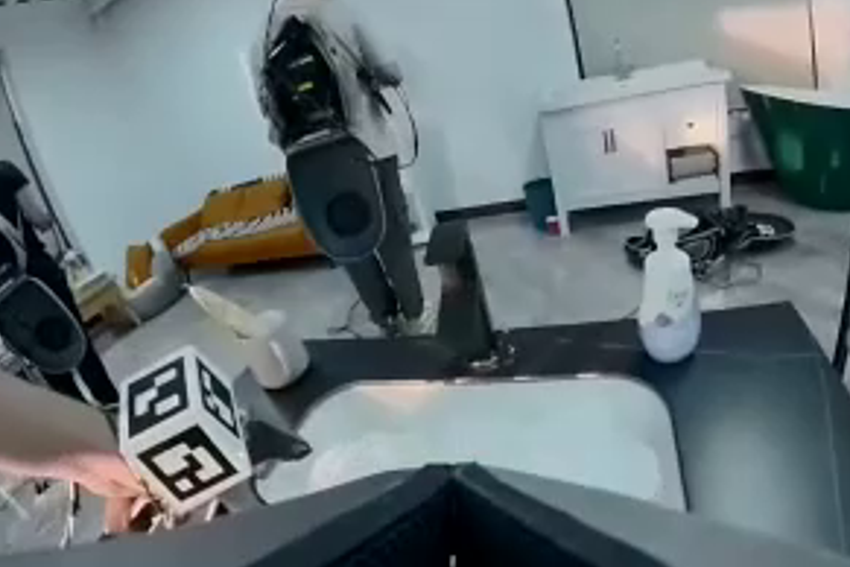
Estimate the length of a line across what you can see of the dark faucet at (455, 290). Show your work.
Actual size ~ 19.5 cm
Edges: (435, 227), (482, 372)
Apparent size = sqrt((482 - 435)**2 + (372 - 227)**2) = 152 px
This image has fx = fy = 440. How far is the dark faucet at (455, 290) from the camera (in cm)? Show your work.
Distance from the camera = focal length * actual size / apparent size = 440 * 19.5 / 152 = 56.4 cm
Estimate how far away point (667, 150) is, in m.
2.23
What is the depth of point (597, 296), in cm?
195.8
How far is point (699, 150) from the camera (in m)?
2.18
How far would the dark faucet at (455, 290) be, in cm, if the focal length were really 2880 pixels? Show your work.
Distance from the camera = focal length * actual size / apparent size = 2880 * 19.5 / 152 = 369.5 cm
